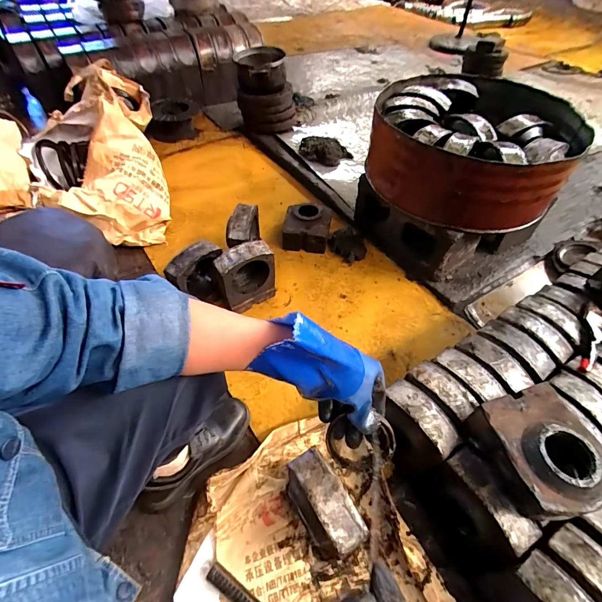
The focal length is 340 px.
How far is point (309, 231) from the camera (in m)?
1.189
